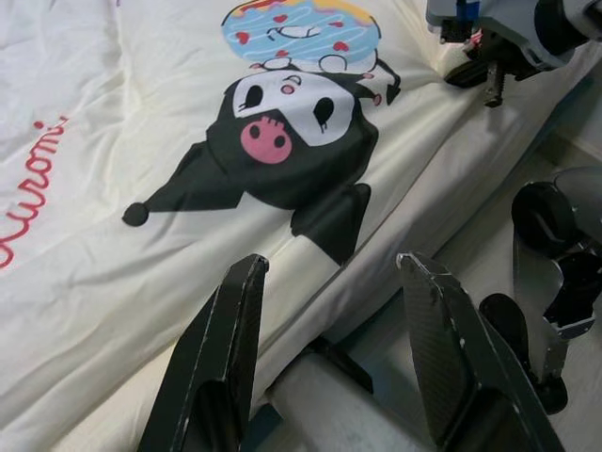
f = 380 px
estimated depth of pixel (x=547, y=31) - 27.2 cm.
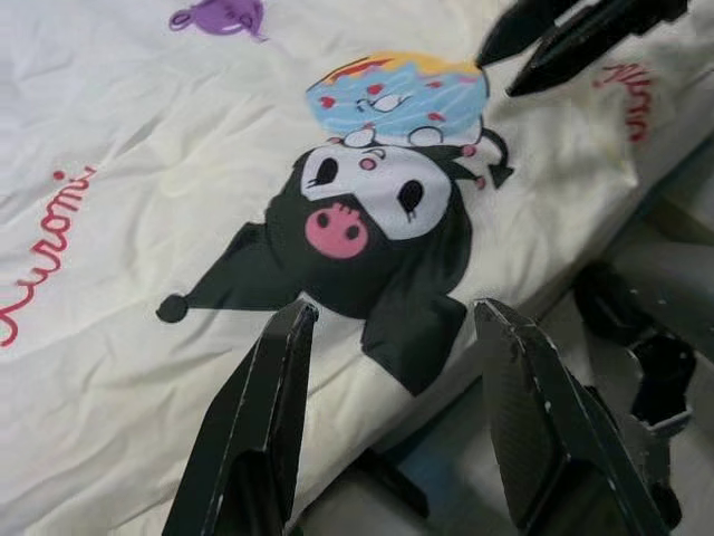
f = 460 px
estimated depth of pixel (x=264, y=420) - 7.2 cm.
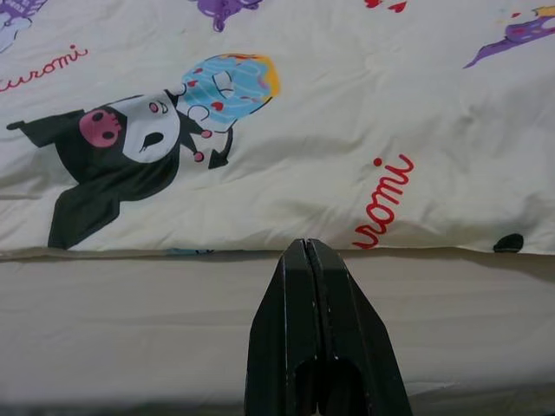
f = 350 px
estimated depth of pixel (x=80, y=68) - 44.3 cm.
